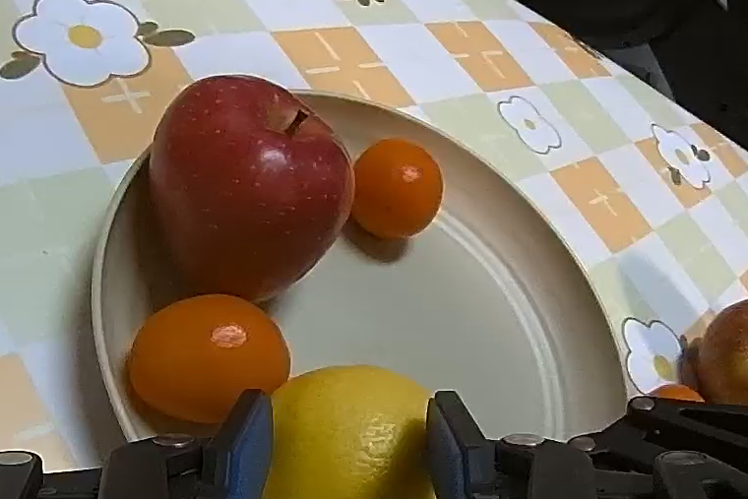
Prompt: Would the apple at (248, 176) sit on the left once the photo is rotated through 180 degrees?
[1] no
[2] yes
Response: 1

Prompt: Which is safer from a crop that removes the bottom part of the photo, the apple or the orange at (204, 349)?
[1] the apple
[2] the orange
Response: 1

Prompt: Is the pixel column number of the apple lower than that of the image's centre column?
[1] yes
[2] no
Response: 1

